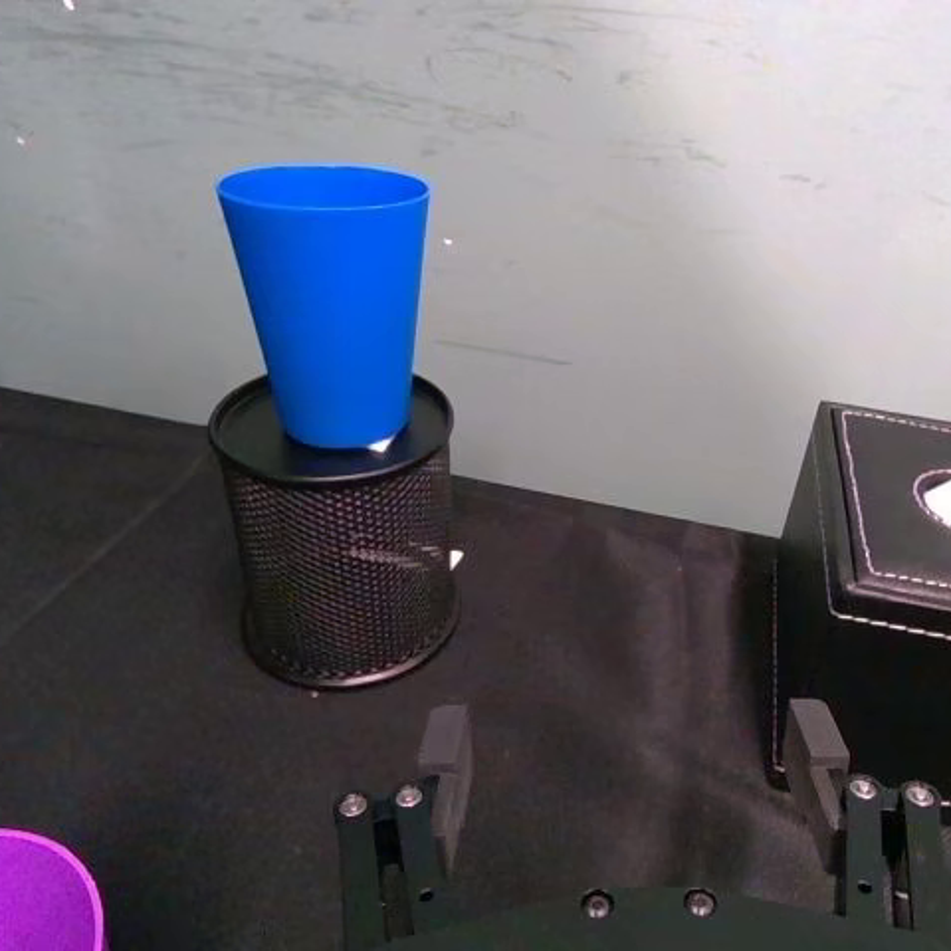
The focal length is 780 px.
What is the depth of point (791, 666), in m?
0.283
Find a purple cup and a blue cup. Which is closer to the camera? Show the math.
Purple cup: at (14, 890), depth ≈ 16.4 cm
Blue cup: at (327, 236), depth ≈ 21.6 cm
Comparison: 16.4 < 21.6
Closer: purple cup
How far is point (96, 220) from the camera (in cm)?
71.4
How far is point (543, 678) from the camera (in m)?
0.309
